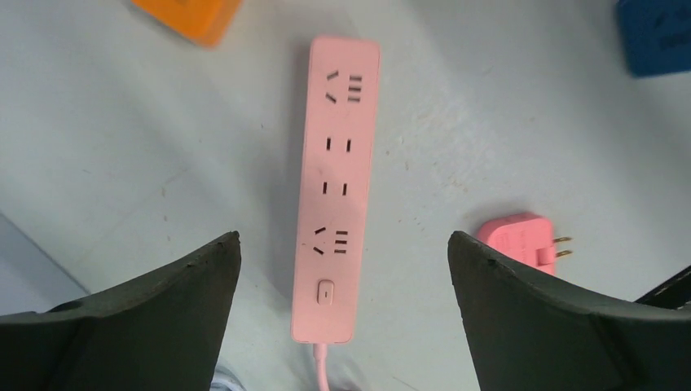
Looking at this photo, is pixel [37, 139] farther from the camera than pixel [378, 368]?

no

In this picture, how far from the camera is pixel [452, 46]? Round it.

25 centimeters

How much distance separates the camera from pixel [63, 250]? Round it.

25 centimeters

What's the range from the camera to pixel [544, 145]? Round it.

27 centimeters

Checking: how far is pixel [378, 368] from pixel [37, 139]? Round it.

30 centimeters

